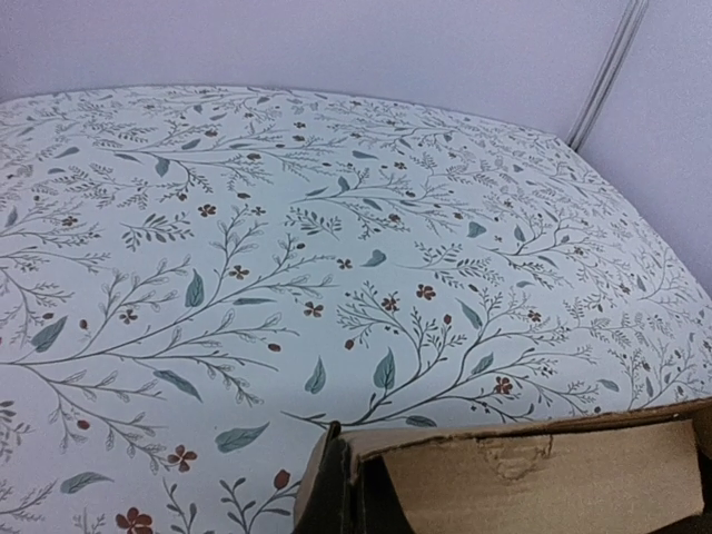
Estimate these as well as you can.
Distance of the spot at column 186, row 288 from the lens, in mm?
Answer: 249mm
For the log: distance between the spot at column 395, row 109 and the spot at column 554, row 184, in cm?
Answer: 28.3cm
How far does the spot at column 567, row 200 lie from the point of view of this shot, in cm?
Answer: 50.1cm
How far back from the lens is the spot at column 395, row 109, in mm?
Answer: 586mm
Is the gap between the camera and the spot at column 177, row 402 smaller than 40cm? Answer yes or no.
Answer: Yes
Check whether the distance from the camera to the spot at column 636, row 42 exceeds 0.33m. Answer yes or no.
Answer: Yes
